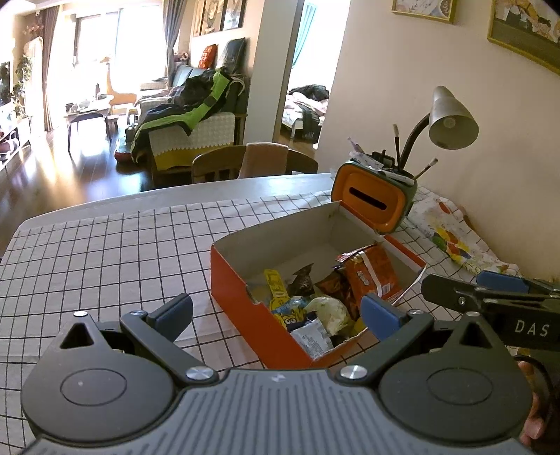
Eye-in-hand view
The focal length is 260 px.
Let me know the depth of the spot at pixel (95, 180). (Unit: centimeters) Round it. Answer in a sentence.
The image puts the spot at pixel (95, 180) at a depth of 208 cm.
Estimate, in the real 3D scene, the distance from the spot at pixel (240, 186) to the spot at pixel (155, 49). (Unit: centimeters) Round it. Answer in a sentence.
The vector from the spot at pixel (240, 186) to the spot at pixel (155, 49) has a length of 442 cm.
Let me know the depth of the spot at pixel (105, 338). (Unit: centimeters) Round it. Answer in a sentence.
From the lens, the spot at pixel (105, 338) is about 8 cm away.
what depth is the spot at pixel (262, 351) at
(Unit: centimeters) Round it. Answer in a sentence.
The spot at pixel (262, 351) appears at a camera distance of 33 cm.
